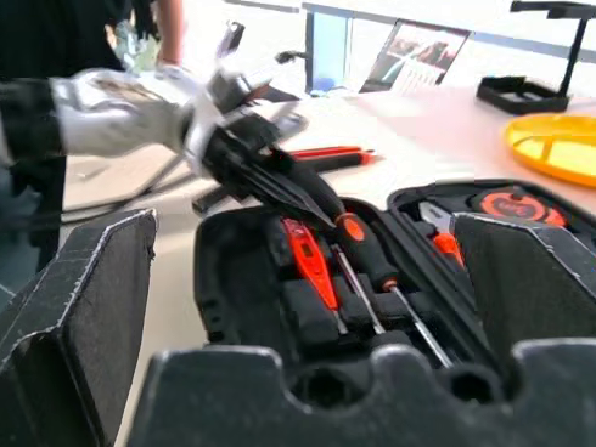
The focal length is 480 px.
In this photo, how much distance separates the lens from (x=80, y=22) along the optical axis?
84.2 centimetres

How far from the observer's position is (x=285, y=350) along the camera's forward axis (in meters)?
0.274

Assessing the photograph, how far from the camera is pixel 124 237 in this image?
8.3 centimetres

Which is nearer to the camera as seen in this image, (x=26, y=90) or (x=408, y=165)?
(x=26, y=90)

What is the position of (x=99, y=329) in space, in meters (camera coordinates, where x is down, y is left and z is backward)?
(0.015, 0.029, -0.068)

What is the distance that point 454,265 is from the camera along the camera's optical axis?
316 millimetres

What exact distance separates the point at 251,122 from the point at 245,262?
10.1 cm

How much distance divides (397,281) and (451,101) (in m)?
0.563

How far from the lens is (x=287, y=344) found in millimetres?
277

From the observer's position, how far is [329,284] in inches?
11.94

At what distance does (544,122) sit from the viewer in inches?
24.60

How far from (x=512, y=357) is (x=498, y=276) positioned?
0.034 m

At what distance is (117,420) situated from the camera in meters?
0.073

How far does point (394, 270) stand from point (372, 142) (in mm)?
337

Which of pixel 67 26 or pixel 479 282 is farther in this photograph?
pixel 67 26

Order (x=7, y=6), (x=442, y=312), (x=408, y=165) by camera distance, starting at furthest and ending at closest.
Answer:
(x=7, y=6) → (x=408, y=165) → (x=442, y=312)

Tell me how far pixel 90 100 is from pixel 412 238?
9.99 inches

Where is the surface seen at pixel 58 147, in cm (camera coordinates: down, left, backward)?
(-5.7, 18.0, -34.9)

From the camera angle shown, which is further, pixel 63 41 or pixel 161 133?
pixel 63 41

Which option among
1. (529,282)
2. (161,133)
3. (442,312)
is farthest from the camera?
(161,133)

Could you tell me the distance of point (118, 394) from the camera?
0.244 feet

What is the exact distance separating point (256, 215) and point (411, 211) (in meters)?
0.132

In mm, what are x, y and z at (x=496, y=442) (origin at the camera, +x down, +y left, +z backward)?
(21, -19, -46)
